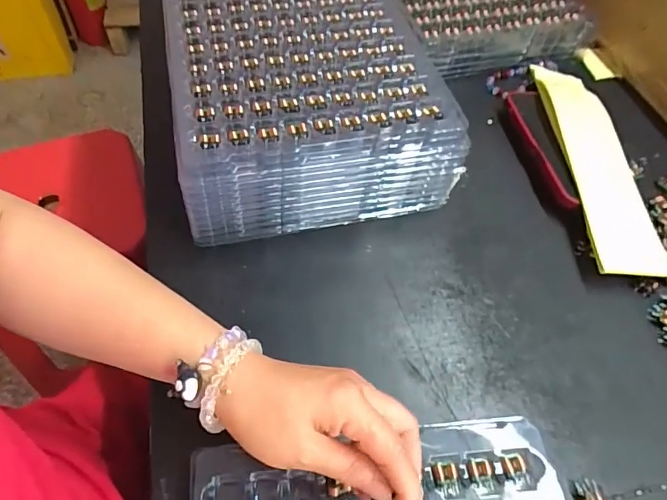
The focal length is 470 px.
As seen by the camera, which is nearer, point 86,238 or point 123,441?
point 86,238

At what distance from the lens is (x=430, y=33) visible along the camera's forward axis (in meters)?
0.551

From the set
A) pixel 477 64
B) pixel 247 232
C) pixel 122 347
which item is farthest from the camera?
pixel 477 64

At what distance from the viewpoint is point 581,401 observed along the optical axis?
1.229 feet

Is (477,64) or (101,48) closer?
(477,64)

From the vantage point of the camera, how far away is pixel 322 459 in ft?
0.832

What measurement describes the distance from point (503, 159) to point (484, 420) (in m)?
0.282

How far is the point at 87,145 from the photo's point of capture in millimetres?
768

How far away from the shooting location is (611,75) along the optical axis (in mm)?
605

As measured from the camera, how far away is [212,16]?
45.7cm

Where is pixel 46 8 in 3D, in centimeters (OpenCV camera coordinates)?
(-98.1, -82.6, 148.7)

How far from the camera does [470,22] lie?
22.33 inches

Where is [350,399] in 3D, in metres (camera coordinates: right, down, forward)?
(0.008, 0.079, 0.252)

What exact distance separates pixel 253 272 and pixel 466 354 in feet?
0.619

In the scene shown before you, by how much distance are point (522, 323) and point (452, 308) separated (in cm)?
5.9

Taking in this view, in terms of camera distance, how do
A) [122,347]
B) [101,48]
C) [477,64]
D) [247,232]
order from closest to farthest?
[122,347]
[247,232]
[477,64]
[101,48]

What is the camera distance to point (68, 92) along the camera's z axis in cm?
159.6

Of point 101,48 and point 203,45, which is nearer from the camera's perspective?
point 203,45

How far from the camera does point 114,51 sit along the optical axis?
66.35 inches

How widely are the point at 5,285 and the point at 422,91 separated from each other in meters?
0.352

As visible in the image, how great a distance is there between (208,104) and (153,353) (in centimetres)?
21.7

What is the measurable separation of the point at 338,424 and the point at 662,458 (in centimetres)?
26.0

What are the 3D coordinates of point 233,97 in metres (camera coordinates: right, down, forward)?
(-0.086, -0.132, 0.390)
